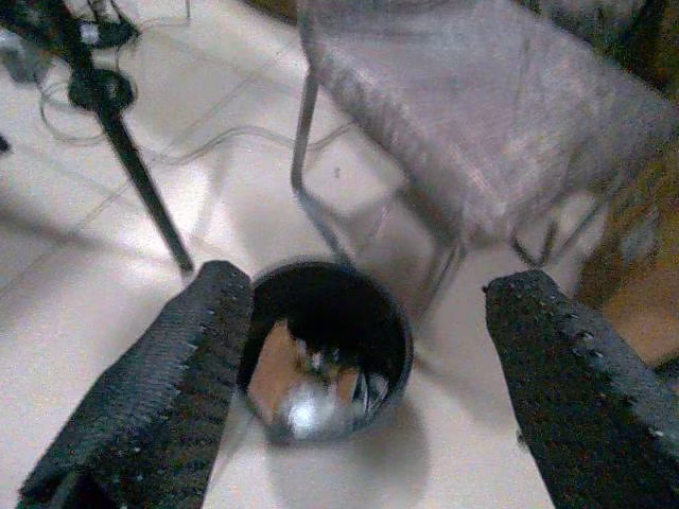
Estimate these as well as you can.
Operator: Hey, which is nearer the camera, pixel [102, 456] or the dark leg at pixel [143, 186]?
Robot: pixel [102, 456]
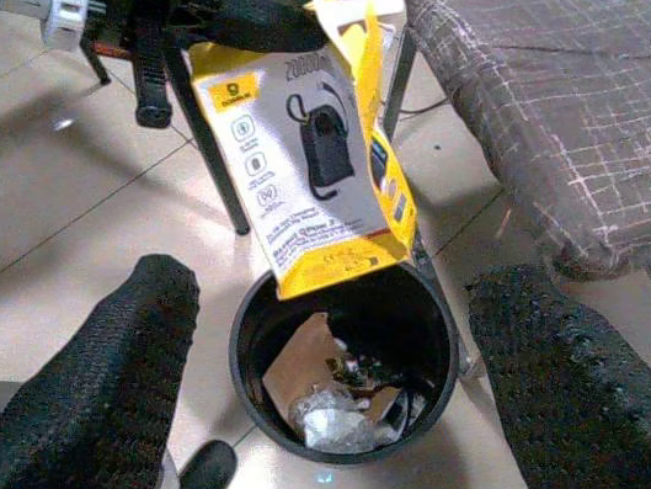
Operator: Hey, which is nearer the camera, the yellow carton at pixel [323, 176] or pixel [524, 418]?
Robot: pixel [524, 418]
